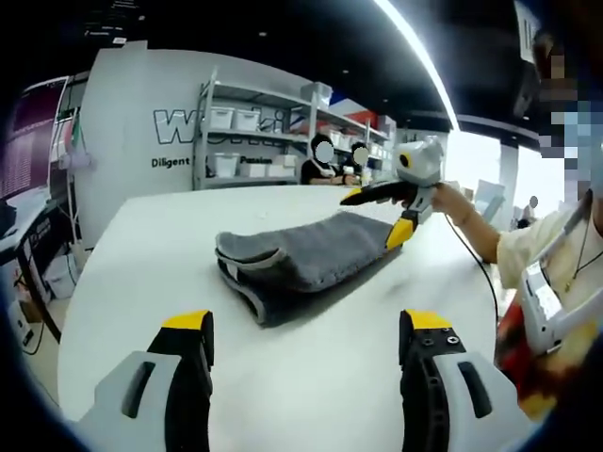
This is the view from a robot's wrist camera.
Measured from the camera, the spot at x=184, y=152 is 81.2 inches away.
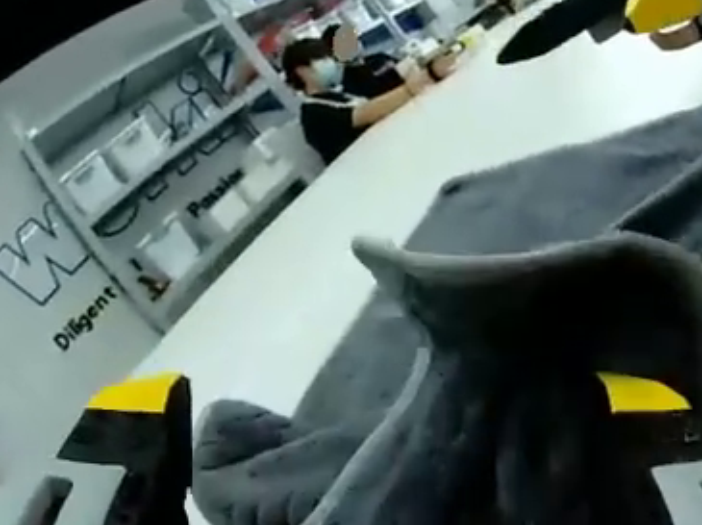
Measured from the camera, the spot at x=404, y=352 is 10.8 inches away.
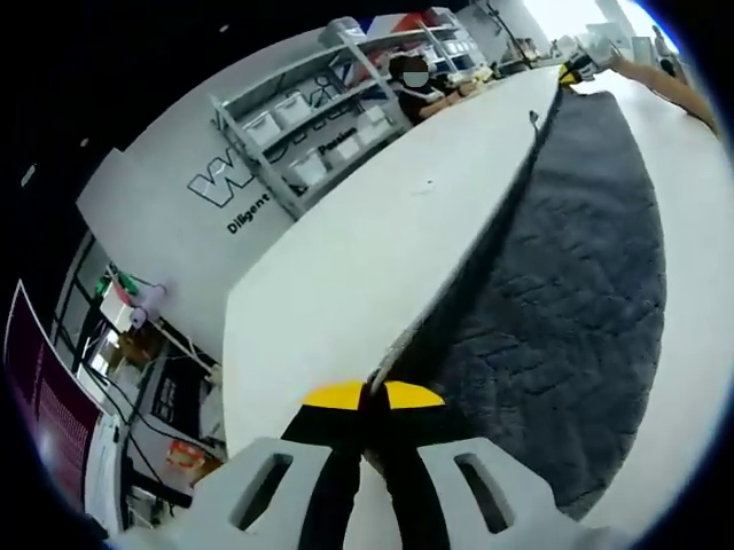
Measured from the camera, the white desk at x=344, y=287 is 11.9 inches away.
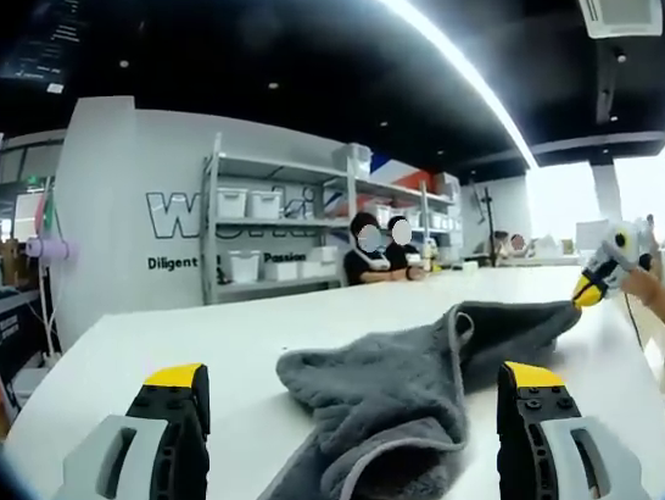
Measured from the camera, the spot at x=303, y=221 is 94.0 inches away.
